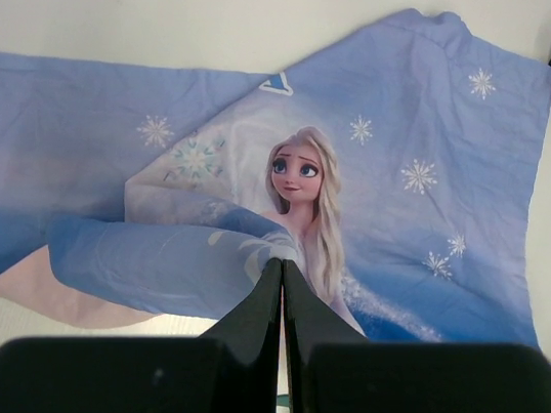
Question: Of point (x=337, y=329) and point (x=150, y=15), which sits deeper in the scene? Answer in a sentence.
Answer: The farther one is point (x=150, y=15).

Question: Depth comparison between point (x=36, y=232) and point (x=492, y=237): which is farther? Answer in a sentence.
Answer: Point (x=492, y=237) lies farther out.

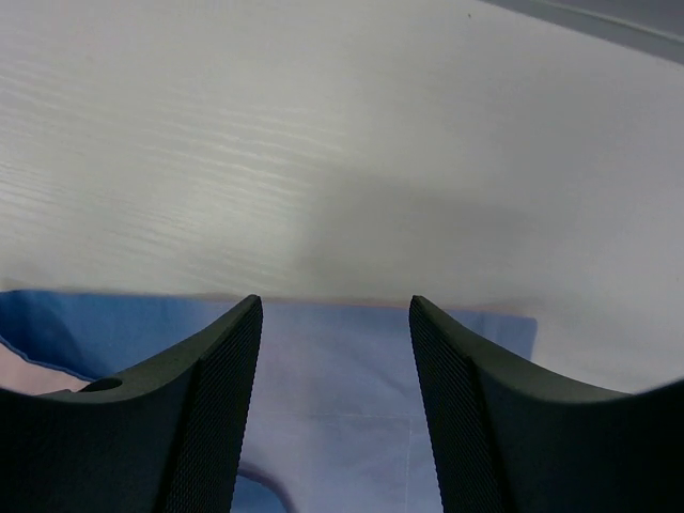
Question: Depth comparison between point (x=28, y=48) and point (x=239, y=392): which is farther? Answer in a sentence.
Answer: Point (x=28, y=48) lies farther out.

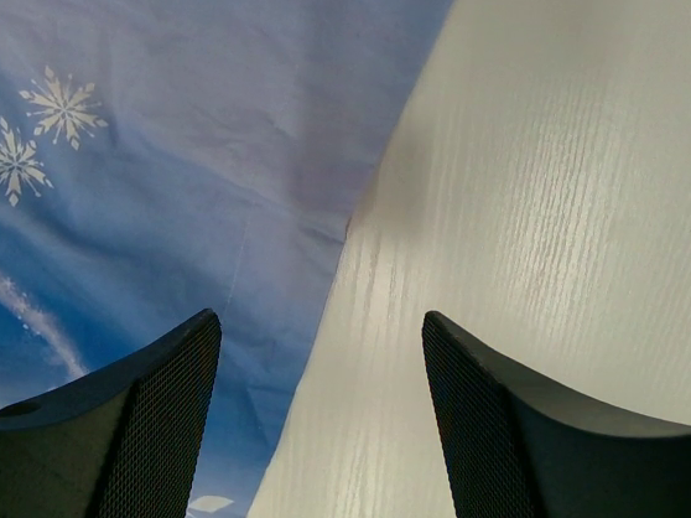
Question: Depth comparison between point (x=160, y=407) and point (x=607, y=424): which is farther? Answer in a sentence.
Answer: Point (x=160, y=407) lies farther out.

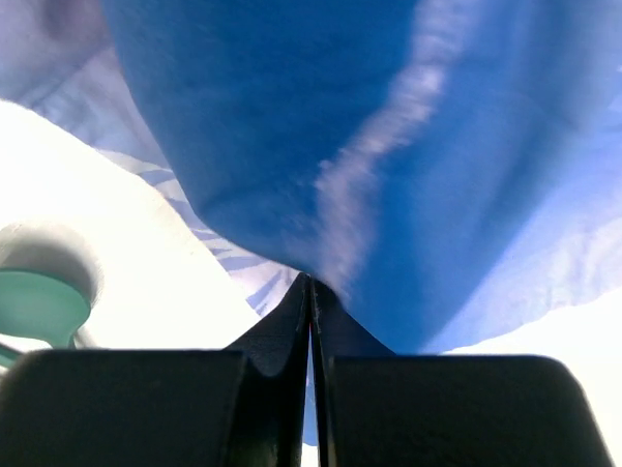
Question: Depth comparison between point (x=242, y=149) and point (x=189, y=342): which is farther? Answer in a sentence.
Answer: Point (x=189, y=342) lies farther out.

